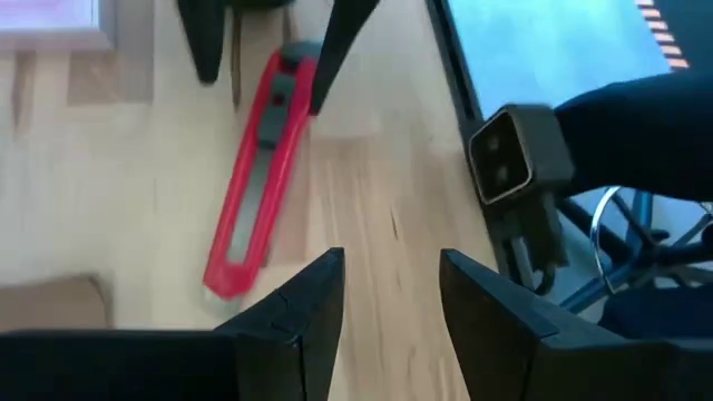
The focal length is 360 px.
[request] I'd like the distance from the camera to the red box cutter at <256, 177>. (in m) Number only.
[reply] 0.202
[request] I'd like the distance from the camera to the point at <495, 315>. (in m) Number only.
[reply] 0.070
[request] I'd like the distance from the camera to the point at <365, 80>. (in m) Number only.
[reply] 0.248
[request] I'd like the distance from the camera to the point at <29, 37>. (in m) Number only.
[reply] 0.209
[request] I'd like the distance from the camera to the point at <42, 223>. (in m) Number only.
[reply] 0.186
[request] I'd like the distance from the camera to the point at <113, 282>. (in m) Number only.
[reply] 0.183
